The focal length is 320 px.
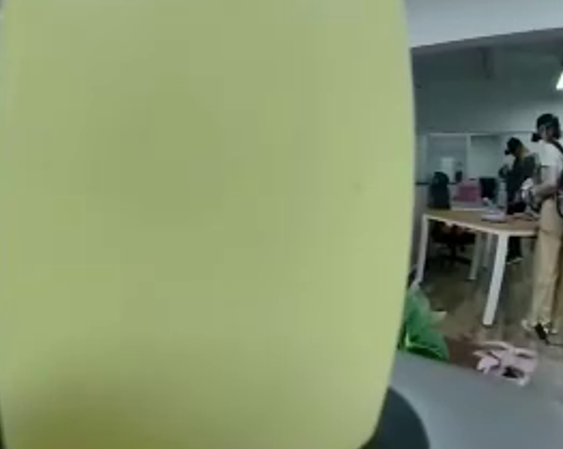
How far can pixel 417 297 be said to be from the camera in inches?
23.05

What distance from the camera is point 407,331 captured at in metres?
0.551

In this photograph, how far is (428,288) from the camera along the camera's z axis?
327.7 centimetres

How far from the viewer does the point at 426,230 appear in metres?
3.409

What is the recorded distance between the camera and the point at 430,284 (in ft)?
11.186

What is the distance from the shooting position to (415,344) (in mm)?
548

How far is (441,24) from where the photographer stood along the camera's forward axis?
2356 mm
